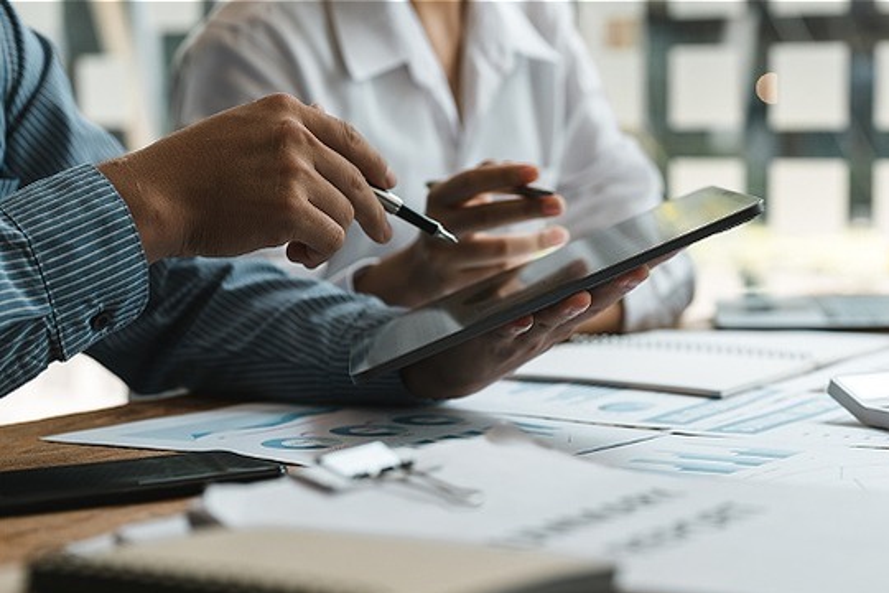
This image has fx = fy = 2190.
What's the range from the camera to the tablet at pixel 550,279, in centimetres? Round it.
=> about 109 centimetres
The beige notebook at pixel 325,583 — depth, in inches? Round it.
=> about 27 inches
